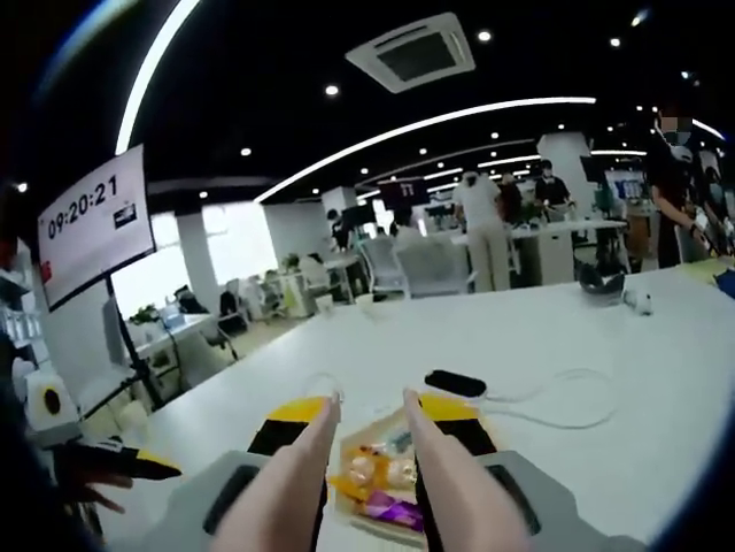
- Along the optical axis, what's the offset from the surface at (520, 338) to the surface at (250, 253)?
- 4.51 m
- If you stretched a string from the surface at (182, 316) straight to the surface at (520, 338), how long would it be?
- 2.71 m
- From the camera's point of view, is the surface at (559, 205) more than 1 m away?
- yep
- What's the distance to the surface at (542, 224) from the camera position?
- 2.24 m
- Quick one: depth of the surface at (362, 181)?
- 5.59 m
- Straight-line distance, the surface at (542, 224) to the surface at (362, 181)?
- 4.41 m
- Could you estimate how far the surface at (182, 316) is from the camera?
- 1.92 m
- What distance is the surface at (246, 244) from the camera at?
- 4.89 m
